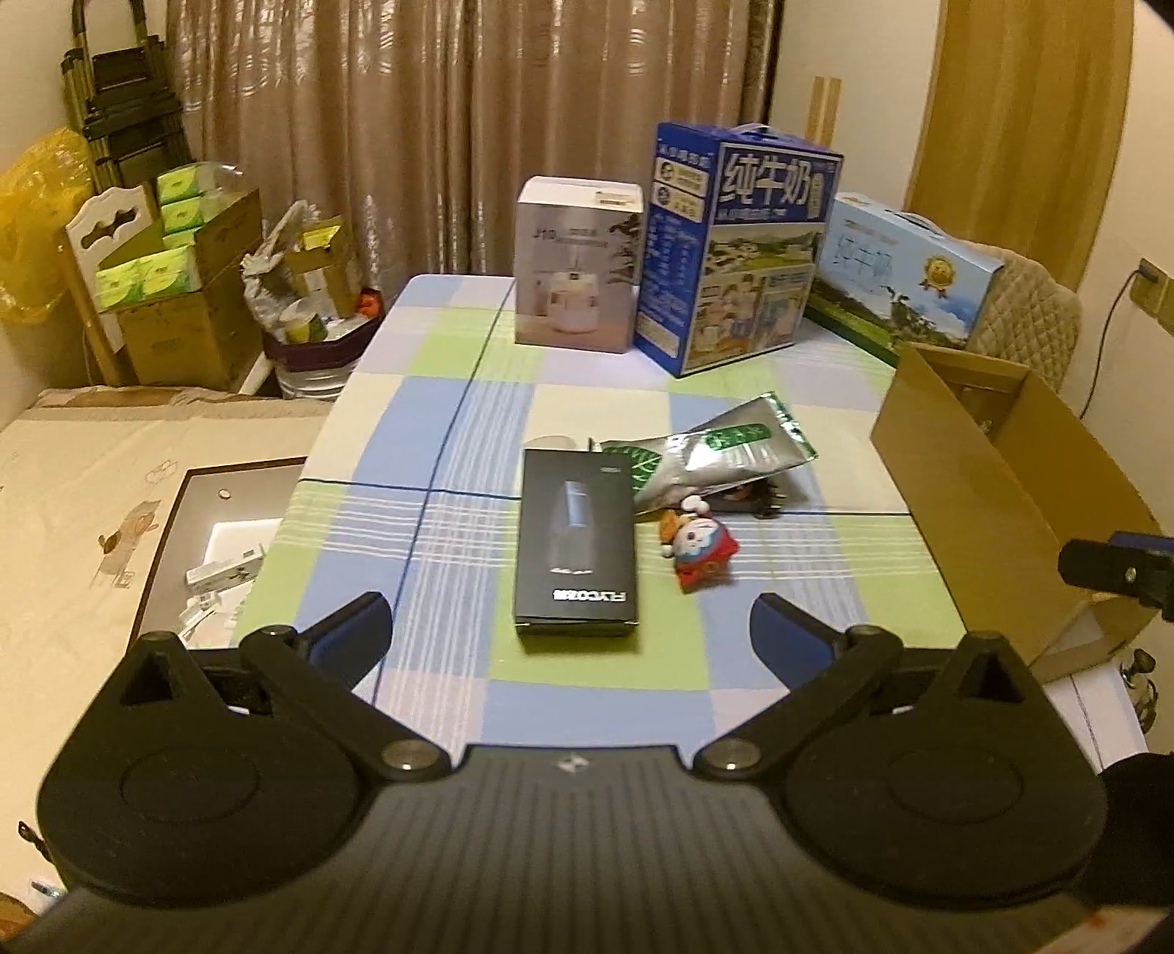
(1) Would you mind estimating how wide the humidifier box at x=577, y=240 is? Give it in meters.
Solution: 0.133 meters
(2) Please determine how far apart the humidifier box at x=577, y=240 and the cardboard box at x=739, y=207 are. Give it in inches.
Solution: 6.9 inches
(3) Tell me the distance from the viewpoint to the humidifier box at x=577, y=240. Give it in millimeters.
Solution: 552 millimeters
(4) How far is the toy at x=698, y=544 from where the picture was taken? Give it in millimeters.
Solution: 385 millimeters
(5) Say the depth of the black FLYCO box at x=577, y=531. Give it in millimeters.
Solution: 358 millimeters
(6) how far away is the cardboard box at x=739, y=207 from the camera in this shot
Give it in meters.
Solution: 0.496 meters
